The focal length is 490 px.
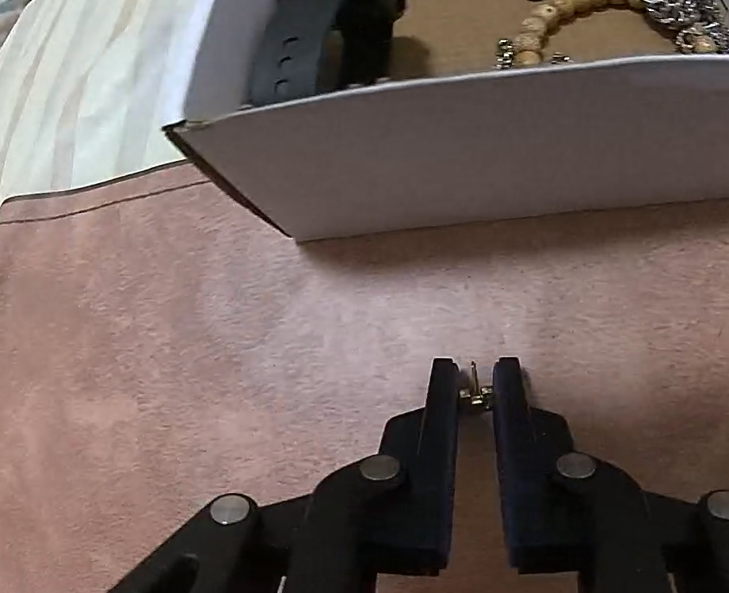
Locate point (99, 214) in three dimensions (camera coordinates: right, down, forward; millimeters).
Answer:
(-114, -30, 182)

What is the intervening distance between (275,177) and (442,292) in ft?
0.192

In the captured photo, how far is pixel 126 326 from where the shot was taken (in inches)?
6.52

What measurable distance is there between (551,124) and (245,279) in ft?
0.350

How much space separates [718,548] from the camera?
0.169 feet

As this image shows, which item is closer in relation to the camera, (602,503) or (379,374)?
(602,503)

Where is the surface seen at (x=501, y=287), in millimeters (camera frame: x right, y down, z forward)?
(39, -2, 134)

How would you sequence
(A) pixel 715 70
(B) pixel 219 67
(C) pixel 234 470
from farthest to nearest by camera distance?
(C) pixel 234 470
(B) pixel 219 67
(A) pixel 715 70

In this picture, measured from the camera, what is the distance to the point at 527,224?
136mm

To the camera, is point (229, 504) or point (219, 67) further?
point (219, 67)

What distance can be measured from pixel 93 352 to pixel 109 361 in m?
0.011

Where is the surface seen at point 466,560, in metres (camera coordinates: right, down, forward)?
(0.024, 0.074, 0.120)

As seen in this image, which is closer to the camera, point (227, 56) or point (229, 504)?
point (229, 504)

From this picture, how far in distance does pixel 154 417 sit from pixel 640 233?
16.9 centimetres

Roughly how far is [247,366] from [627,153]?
0.123 metres

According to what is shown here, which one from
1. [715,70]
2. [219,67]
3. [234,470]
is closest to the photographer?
[715,70]

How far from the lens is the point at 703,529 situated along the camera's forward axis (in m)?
0.057

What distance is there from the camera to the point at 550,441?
88 mm

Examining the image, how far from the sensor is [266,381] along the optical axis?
146 mm

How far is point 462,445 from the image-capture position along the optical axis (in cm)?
12.8

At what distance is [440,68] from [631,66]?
0.325 ft

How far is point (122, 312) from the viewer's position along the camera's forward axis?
0.549ft

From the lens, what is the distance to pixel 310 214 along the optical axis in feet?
0.428
